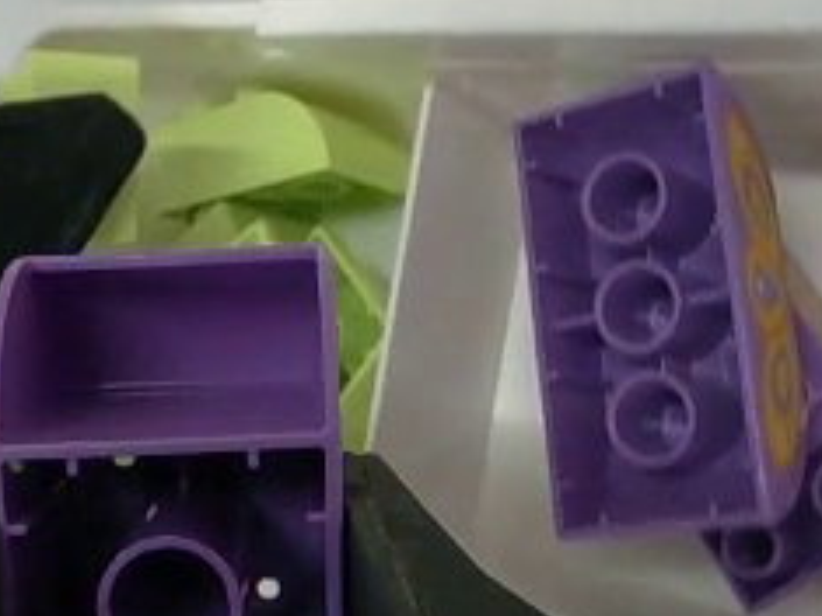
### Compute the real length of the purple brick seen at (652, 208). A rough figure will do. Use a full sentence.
Measured along its longest side, the purple brick seen at (652, 208) is about 62 millimeters.

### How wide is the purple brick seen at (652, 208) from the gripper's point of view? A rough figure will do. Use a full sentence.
Side to side, the width of the purple brick seen at (652, 208) is about 35 millimeters.

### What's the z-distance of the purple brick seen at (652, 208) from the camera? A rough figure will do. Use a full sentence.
Relative to the camera, the purple brick seen at (652, 208) sits at a depth of 203 millimeters.

